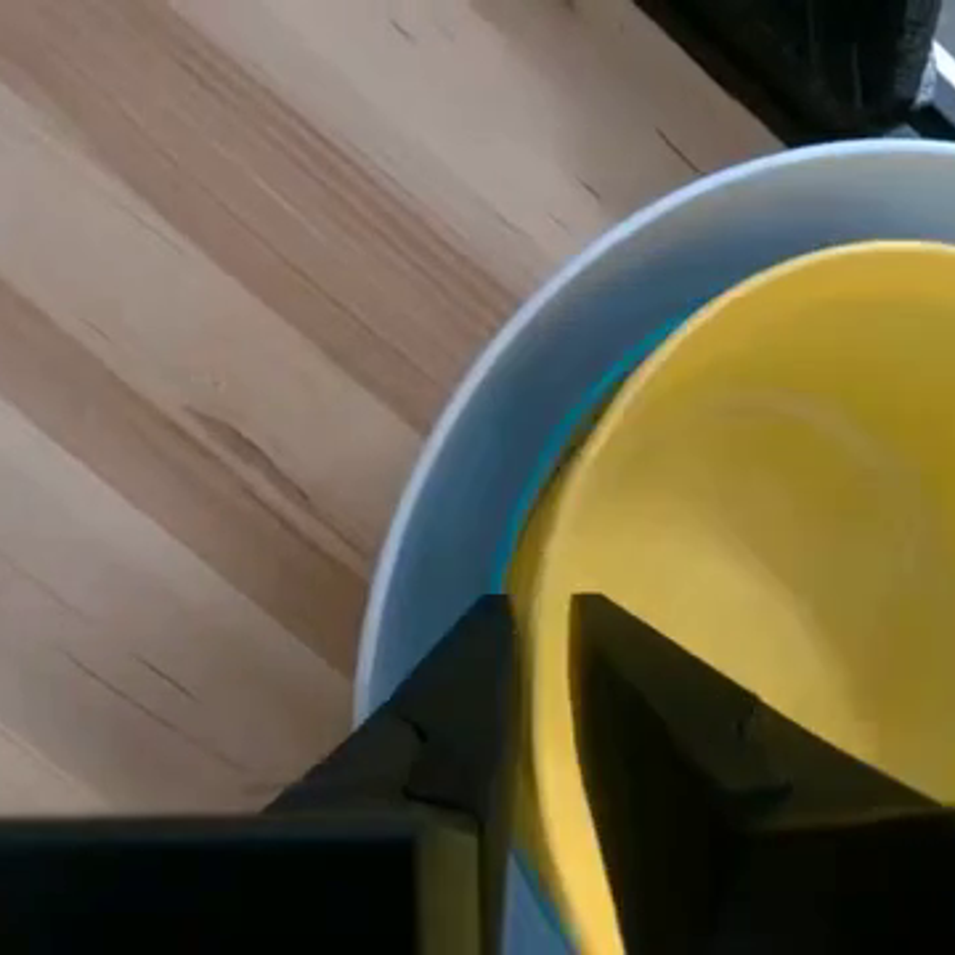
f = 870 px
With depth held fixed, what translation aligns the gripper with the white bowl at pixel (x=481, y=478)? Answer: Left 0.3 inches, up 0.5 inches.
0.4 inches forward along the gripper axis — would that still leave it short of the white bowl at pixel (x=481, y=478)? (Y/N) Answer: Y.
